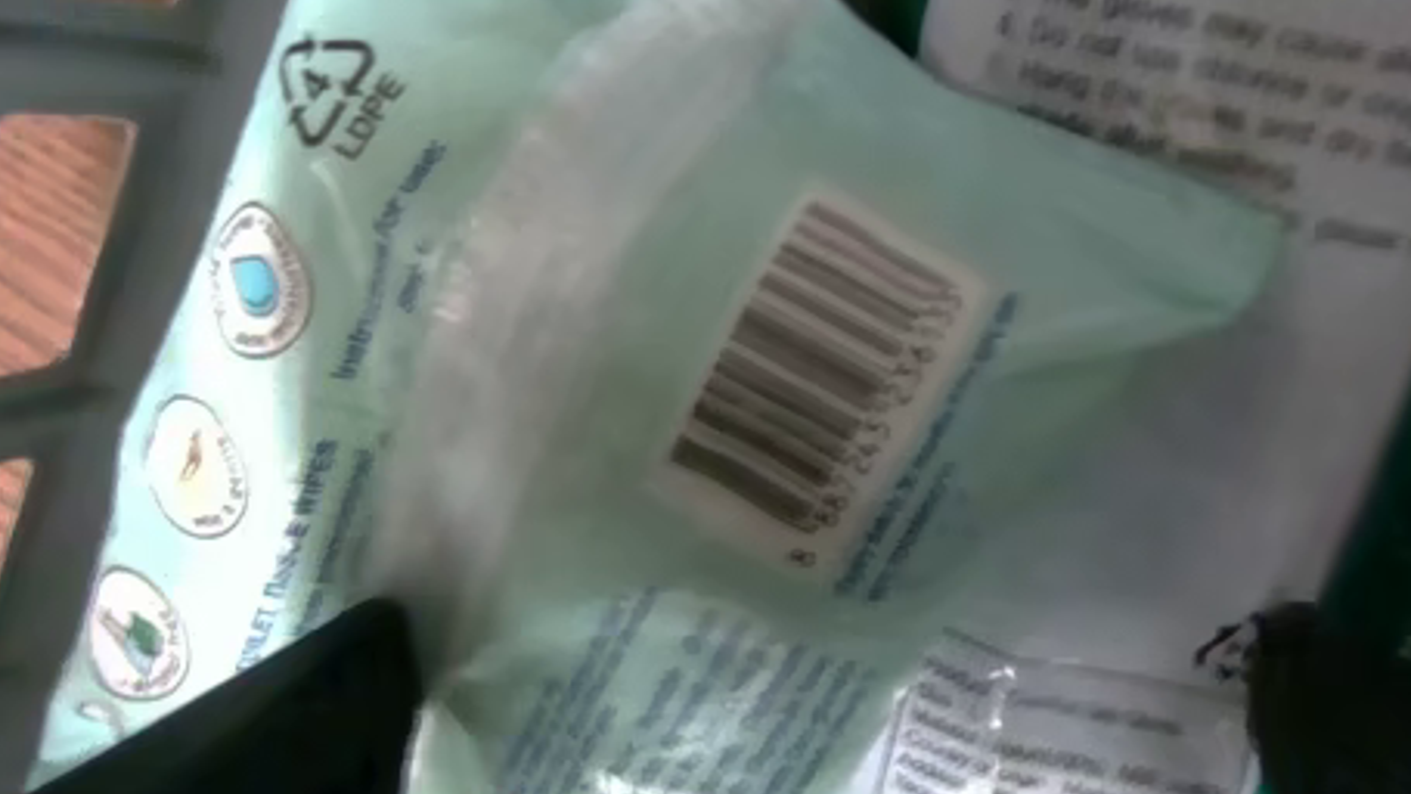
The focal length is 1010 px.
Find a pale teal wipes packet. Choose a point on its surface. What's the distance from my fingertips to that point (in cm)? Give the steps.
Where the fingertips would meet: pixel (816, 658), depth ≈ 9.5 cm
Pale teal wipes packet: pixel (814, 289), depth ≈ 8.3 cm
Forward = object depth − fingertip depth = 8.3 − 9.5 = -1.2 cm
Right of the fingertips ≈ 0.0 cm
Down from the fingertips ≈ -3.5 cm
Distance = √(forward² + right² + down²) = √((-1.2)² + 0.0² + (-3.5)²) = 3.7 cm
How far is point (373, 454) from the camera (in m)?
0.092
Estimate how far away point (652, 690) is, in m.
0.091
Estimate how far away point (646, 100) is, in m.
0.084
